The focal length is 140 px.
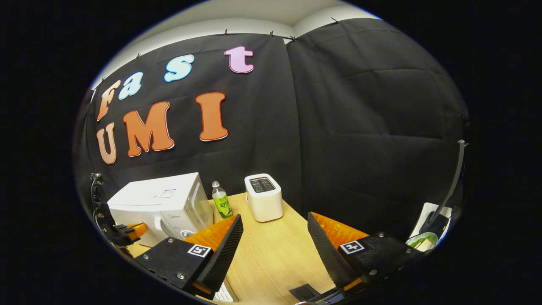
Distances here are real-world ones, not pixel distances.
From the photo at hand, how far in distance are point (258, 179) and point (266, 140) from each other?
0.355 meters

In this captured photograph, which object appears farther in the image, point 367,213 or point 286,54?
point 286,54

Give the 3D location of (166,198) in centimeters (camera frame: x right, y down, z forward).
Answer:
(-32.0, 14.8, 29.5)

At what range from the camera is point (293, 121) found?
36.93 inches

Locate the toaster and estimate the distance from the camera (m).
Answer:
(264, 197), 0.487 m

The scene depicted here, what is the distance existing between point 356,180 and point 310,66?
0.898m

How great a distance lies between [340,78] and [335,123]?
32.0 centimetres

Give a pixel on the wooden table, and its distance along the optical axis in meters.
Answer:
(271, 254), 0.332 meters

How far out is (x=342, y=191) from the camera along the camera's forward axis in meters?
0.736

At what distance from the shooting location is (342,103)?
631 mm

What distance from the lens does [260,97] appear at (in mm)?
801

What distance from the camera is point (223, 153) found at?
78.3cm

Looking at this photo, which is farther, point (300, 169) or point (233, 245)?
point (300, 169)

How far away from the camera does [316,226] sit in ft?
0.360

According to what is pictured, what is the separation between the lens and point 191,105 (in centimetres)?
62.5

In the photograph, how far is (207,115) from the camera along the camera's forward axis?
68.7cm

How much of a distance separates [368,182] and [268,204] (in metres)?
0.540

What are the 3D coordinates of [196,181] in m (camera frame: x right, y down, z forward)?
(-0.304, 0.117, 0.471)

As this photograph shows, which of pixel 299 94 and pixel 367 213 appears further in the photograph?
pixel 299 94
